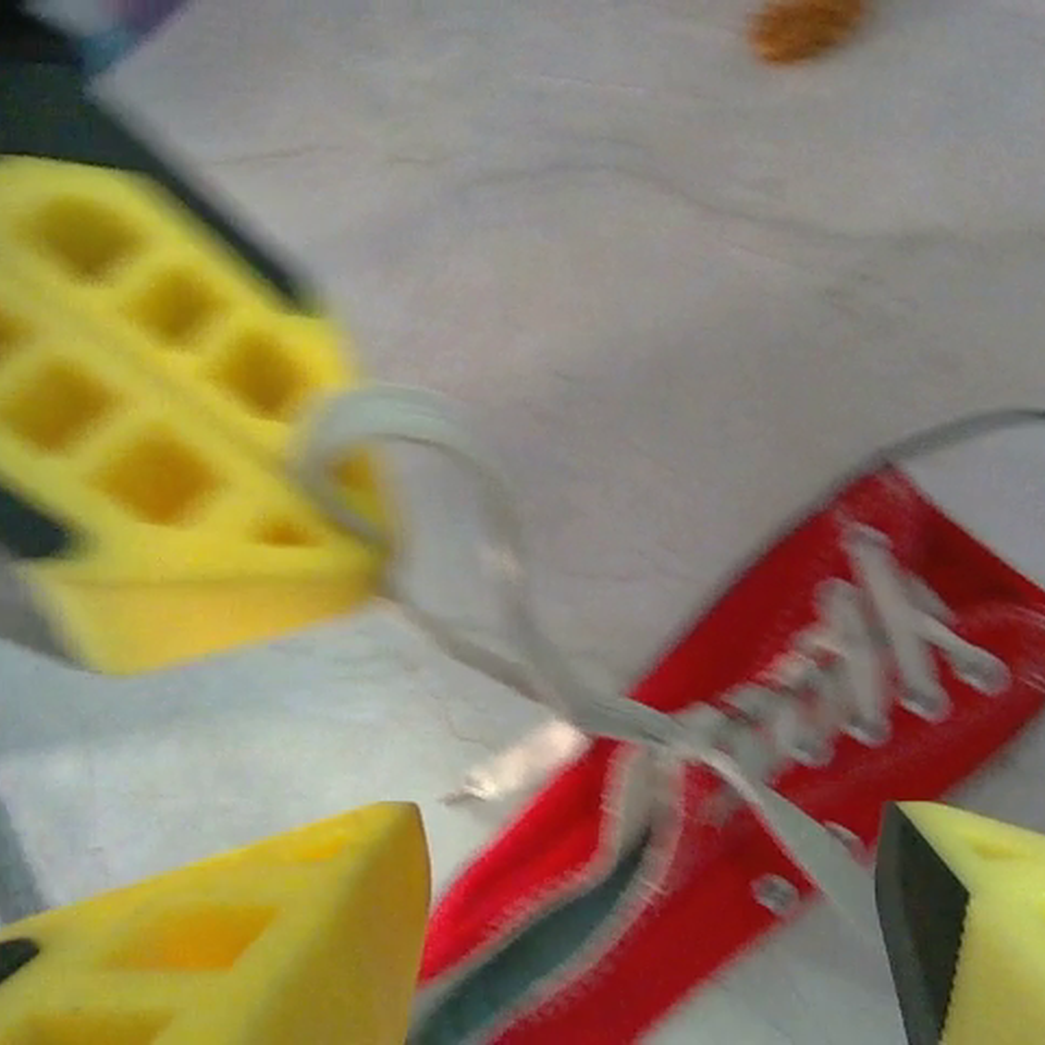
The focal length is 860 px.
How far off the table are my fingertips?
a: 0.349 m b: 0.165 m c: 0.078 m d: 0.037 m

b

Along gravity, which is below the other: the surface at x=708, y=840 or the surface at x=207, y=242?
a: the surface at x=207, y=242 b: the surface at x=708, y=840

b

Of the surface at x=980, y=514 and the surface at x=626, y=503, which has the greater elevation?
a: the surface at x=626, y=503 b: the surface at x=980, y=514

b

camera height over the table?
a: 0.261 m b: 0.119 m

a

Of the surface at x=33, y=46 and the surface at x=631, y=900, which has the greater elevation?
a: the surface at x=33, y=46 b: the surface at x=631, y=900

a

